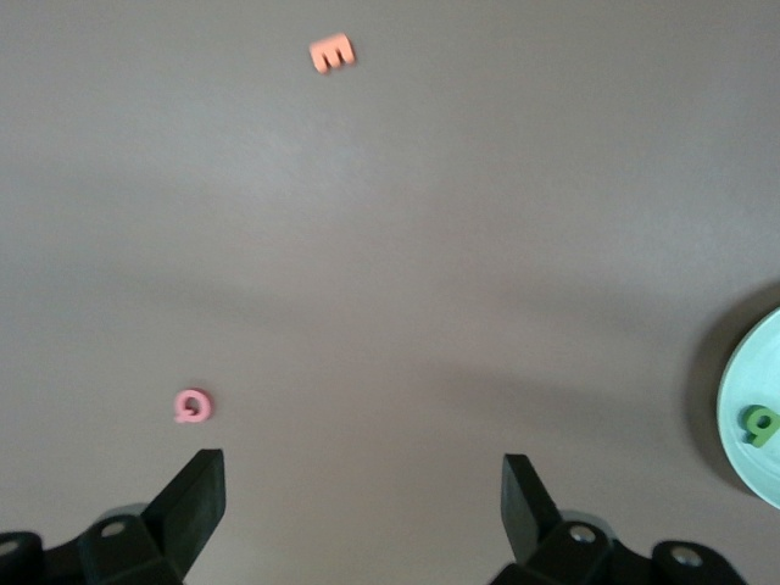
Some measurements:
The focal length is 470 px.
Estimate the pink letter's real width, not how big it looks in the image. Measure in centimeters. 3.7 centimetres
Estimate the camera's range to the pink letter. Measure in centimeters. 44.7 centimetres
